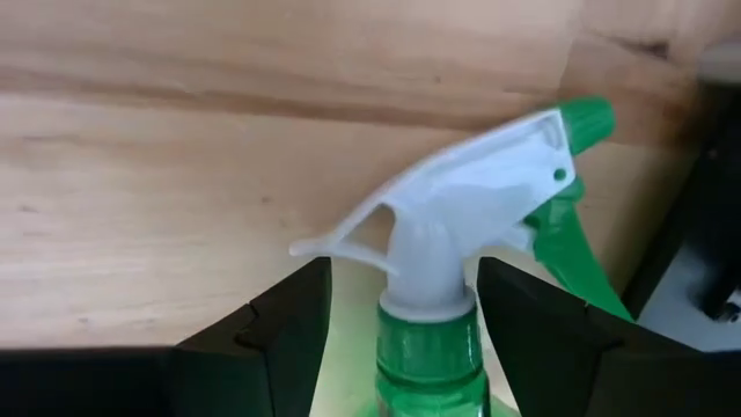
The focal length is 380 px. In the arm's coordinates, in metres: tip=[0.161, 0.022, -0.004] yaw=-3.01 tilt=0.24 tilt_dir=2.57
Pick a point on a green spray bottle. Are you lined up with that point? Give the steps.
Green spray bottle: at (431, 346)
Where the gripper would land: (408, 277)
Offset right in the image ≈ 0.001 m
Offset up in the image ≈ -0.007 m
Image right, in the arm's axes = (cos(yaw), sin(yaw)) = (cos(-3.01), sin(-3.01)) = (-0.991, -0.131)
Image up, in the arm's axes = (-sin(yaw), cos(yaw)) = (0.131, -0.991)
Move = offset right × image right + offset up × image up = 0.001 × (-0.991, -0.131) + (-0.007) × (0.131, -0.991) = (-0.002, 0.007) m
Goal = tip + move = (0.161, 0.022) + (-0.002, 0.007) = (0.159, 0.029) m
Length of the move = √((-0.002)² + 0.007²) = 0.007 m
Lined up (within 0.02 m)? 0.007 < 0.02, so yes
